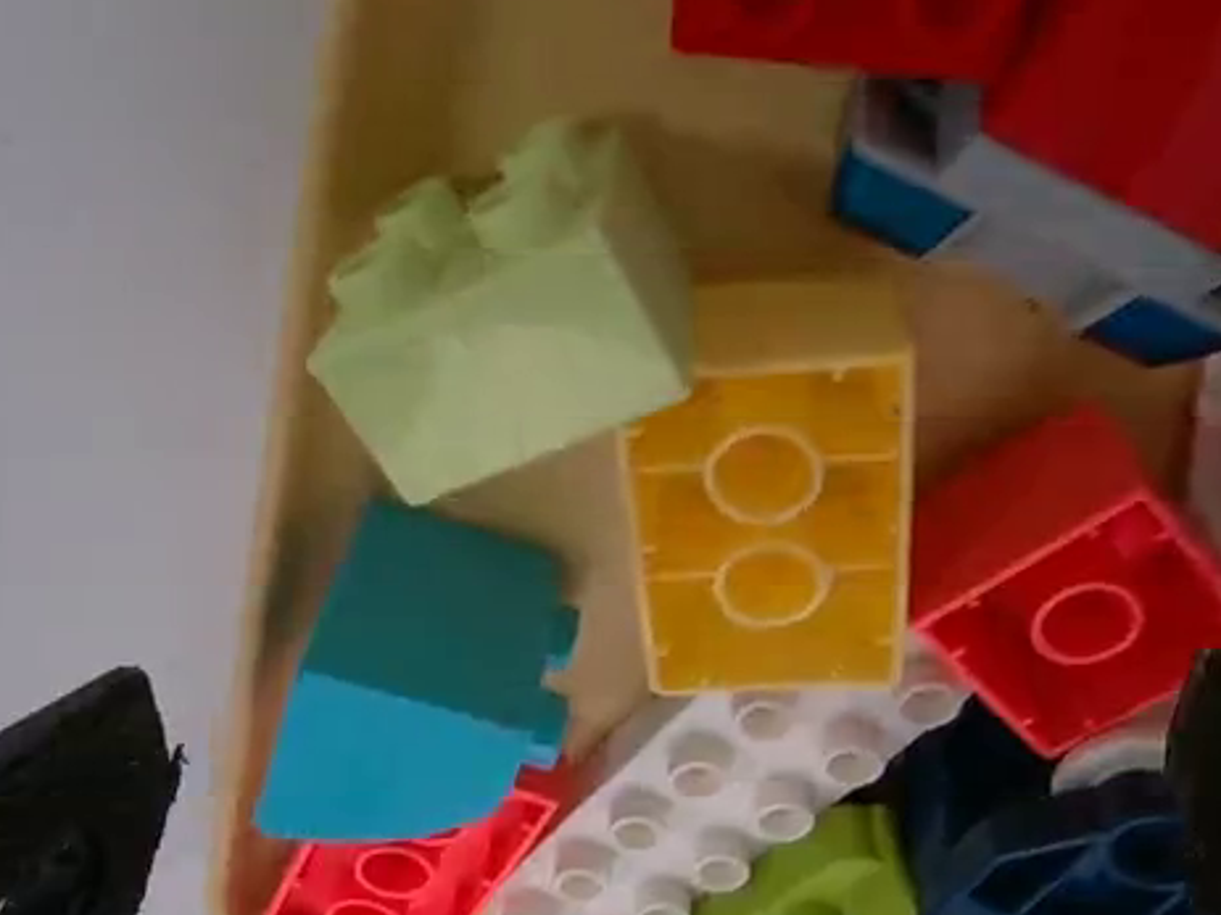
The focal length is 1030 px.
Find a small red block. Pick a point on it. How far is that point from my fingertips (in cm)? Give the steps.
Where the fingertips would meet: pixel (668, 716), depth ~ 9.5 cm
Small red block: pixel (1085, 570), depth ~ 12.1 cm
Forward = object depth - fingertip depth = 12.1 - 9.5 = 2.6 cm
Right of the fingertips ~ 4.9 cm
Down from the fingertips ~ -0.8 cm
Total distance = sqrt(forward**2 + right**2 + down**2) = sqrt(2.6**2 + 4.9**2 + (-0.8)**2) = 5.6 cm
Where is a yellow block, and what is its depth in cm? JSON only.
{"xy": [768, 560], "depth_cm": 12.3}
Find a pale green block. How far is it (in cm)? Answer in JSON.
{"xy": [515, 320], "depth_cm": 9.7}
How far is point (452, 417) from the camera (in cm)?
10.3
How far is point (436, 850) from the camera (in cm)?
16.6
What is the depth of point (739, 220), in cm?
12.3
